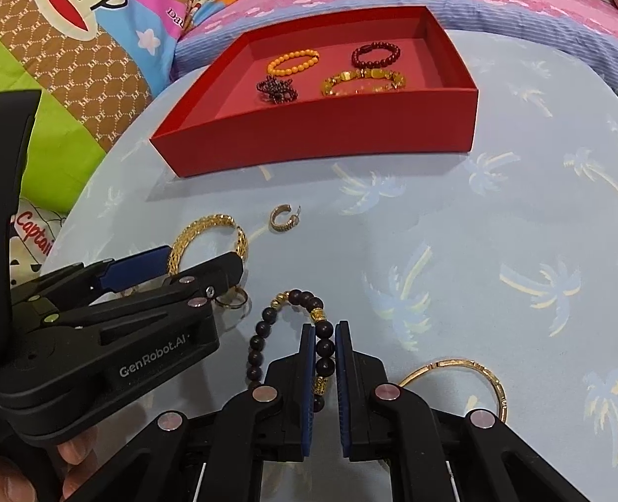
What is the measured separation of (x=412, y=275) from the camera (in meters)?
0.153

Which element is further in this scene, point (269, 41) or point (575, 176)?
point (269, 41)

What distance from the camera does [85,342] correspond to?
0.232ft

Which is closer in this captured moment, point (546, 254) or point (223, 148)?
point (546, 254)

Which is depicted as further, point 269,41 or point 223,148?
point 269,41

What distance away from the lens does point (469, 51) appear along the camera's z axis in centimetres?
26.3

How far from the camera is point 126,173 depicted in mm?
303

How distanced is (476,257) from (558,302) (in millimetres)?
54

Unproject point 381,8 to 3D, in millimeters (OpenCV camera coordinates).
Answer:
(82, -295, 278)

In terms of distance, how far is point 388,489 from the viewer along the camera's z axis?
102 millimetres

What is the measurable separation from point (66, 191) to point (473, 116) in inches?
18.48

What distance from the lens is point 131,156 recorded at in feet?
1.059

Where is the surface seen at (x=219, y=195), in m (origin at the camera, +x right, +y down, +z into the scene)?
(-0.069, -0.042, 0.227)

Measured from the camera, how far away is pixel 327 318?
0.154 meters

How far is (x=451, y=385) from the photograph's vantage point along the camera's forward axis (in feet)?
0.392

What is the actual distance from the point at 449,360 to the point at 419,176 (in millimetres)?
116

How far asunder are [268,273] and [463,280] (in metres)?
0.108
